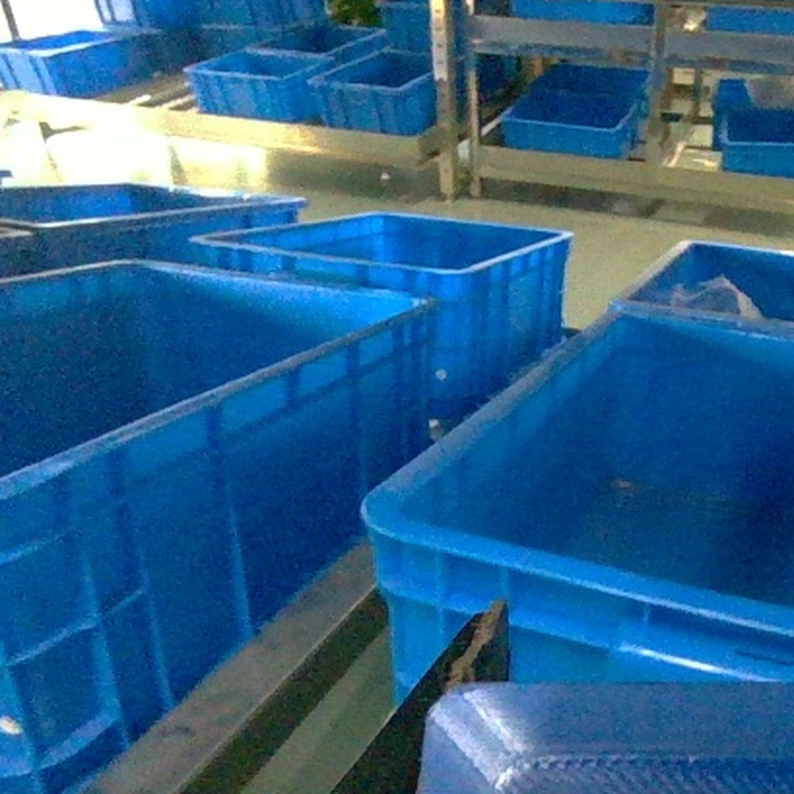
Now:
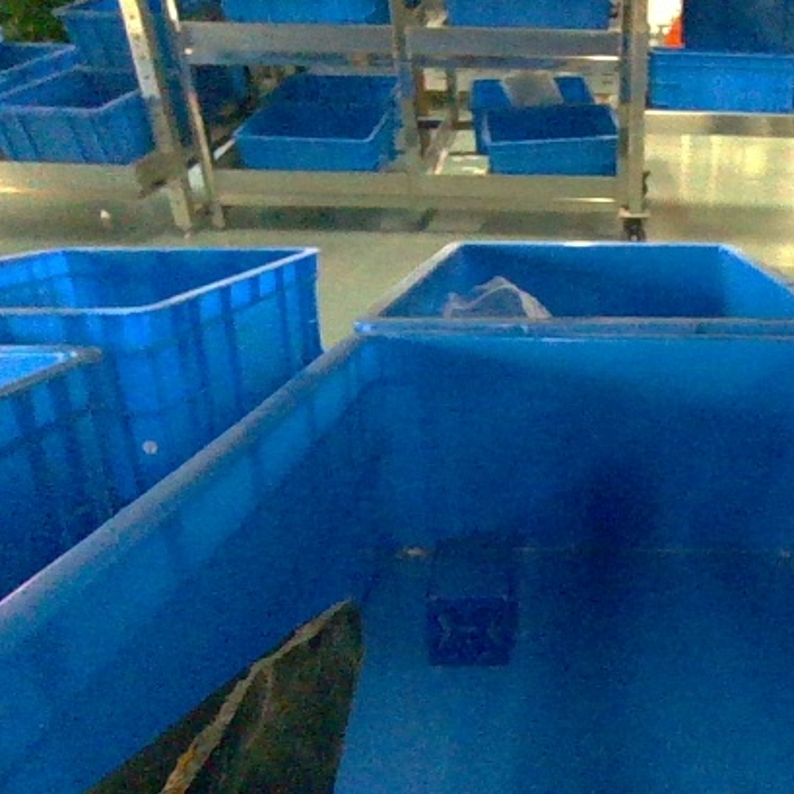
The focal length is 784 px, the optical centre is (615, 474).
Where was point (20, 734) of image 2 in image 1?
[444, 511]
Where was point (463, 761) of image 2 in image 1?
hidden
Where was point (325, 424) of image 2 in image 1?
[587, 375]
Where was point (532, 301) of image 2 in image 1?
[747, 301]
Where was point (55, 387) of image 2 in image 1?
[415, 322]
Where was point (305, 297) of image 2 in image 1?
[557, 273]
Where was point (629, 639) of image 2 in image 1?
[781, 579]
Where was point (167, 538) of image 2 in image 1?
[507, 427]
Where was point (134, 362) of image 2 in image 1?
[444, 310]
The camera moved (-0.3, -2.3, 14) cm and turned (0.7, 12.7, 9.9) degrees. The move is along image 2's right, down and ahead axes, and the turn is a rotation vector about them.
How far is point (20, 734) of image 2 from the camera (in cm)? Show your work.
Match in image 1: (444, 511)
Lens distortion: small
With the camera's turn undone = (444, 511) rotated by (-0.7, -12.7, -9.9) degrees = (261, 571)
Disparity in x = 261 − 20 = 241 px
Pixels from centre = 261 − 615 = -354 px
Depth = (focal length × move right − pixels from centre × move ahead) ÷ disparity = (784 × (-0.3) − (-354) × 14) ÷ 241 = (-235.2 − (-4956)) ÷ 241 = 4720.8 ÷ 241 = 19.6 cm
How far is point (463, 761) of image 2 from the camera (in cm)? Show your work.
Match in image 1: hidden, so can't triangulate
Depth by eye ≈ 38.3 cm
